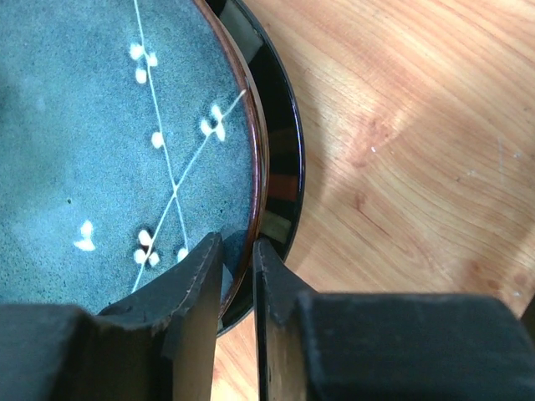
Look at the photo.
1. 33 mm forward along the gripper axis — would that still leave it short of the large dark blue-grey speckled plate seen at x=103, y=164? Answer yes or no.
yes
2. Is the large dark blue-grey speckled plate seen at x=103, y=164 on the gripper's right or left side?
left
